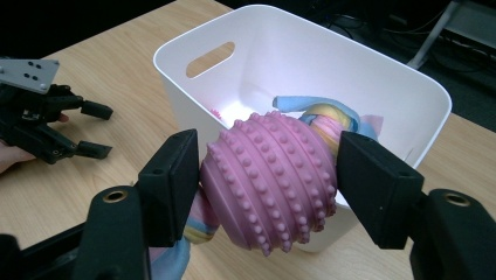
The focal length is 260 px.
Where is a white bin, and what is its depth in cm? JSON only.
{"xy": [291, 58], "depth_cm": 35.3}
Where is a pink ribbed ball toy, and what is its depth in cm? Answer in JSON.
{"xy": [267, 173], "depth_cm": 8.7}
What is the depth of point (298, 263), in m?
0.281
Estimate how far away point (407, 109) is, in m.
0.270
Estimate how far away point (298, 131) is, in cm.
9.6
